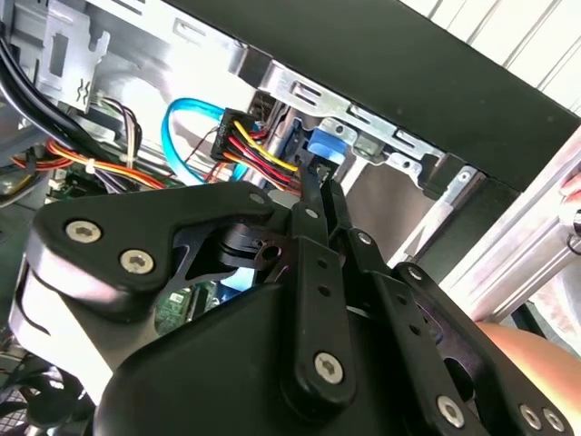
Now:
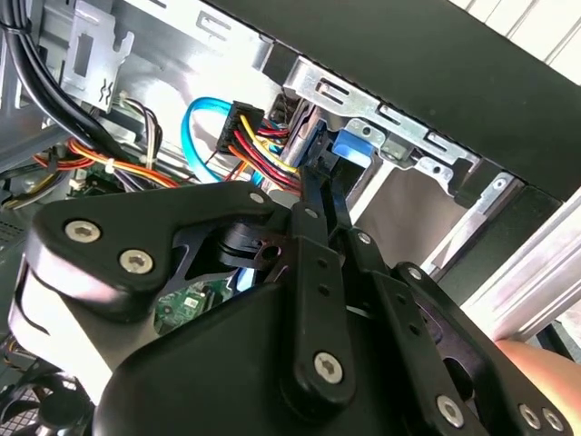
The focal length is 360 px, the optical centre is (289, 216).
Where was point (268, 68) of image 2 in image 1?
[243, 72]
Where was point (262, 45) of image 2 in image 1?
[237, 51]
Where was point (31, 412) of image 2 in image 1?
[19, 413]
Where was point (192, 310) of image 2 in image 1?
[178, 305]
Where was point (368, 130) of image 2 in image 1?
[340, 128]
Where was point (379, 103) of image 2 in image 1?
[349, 103]
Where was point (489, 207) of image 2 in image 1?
[455, 198]
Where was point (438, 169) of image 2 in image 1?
[407, 164]
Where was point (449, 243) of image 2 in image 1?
[421, 233]
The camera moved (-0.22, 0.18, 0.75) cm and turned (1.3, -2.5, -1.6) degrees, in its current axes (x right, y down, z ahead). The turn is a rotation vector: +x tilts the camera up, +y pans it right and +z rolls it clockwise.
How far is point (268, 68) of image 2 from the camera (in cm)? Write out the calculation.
Match in image 1: (243, 72)
Lens distortion: small
Corrected for the turn = (243, 72) rotated by (-1.3, 2.5, 1.6) degrees = (263, 81)
Disparity in y = 81 - 68 = 13 px
Pixels from centre = 81 - 216 = -135 px
Depth = (focal length * move down - pixels from centre * move ahead) / disparity = (360 * 0.18 - (-135) * 0.75) / 13 = (64.8 - (-101.25)) / 13 = 166.05 / 13 = 12.8 cm
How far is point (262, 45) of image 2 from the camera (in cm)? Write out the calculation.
Match in image 1: (237, 51)
Lens distortion: small
Corrected for the turn = (237, 51) rotated by (-1.3, 2.5, 1.6) degrees = (258, 60)
Disparity in y = 60 - 45 = 15 px
Pixels from centre = 60 - 216 = -156 px
Depth = (focal length * move down - pixels from centre * move ahead) / disparity = (360 * 0.18 - (-156) * 0.75) / 15 = (64.8 - (-117)) / 15 = 181.8 / 15 = 12.1 cm
